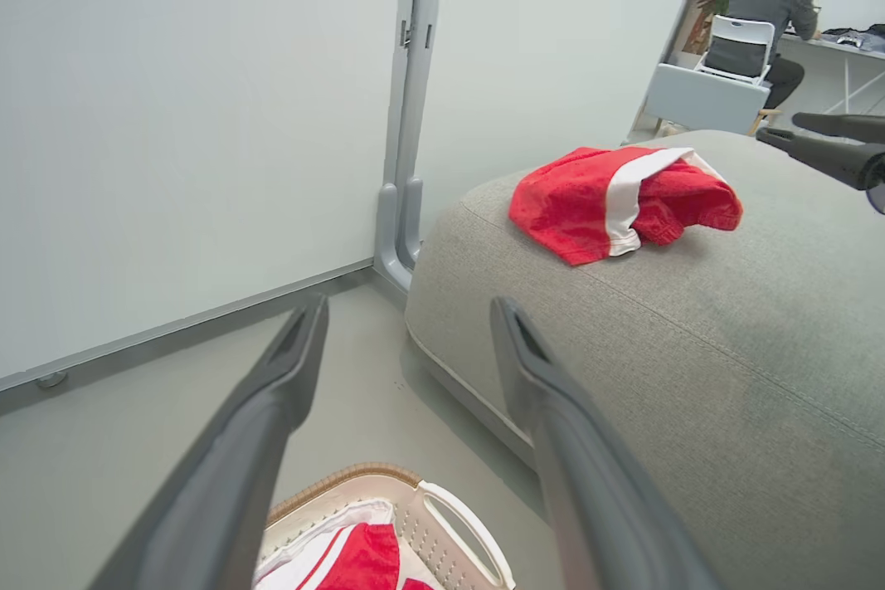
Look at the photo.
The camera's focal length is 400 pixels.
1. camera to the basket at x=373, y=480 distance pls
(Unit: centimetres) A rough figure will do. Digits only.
44
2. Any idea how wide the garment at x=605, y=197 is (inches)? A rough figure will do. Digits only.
4
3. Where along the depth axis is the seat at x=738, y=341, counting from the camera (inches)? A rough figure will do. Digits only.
13
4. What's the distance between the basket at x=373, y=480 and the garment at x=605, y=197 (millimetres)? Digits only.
378
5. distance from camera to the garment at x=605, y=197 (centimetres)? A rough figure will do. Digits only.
39
